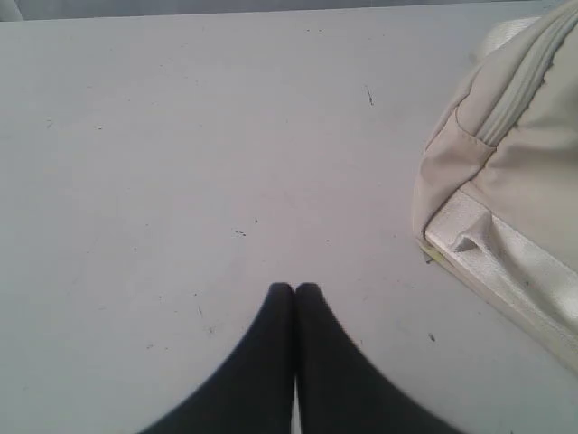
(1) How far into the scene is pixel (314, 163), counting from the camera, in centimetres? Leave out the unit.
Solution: 35.8
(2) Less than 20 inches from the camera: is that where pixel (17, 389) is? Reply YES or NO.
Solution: YES
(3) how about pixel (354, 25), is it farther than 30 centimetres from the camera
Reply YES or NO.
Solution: YES
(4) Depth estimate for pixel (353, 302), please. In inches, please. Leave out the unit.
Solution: 10.3
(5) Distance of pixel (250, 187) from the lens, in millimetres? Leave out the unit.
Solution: 339
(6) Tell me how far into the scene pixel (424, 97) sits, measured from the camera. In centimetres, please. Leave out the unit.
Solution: 43.1
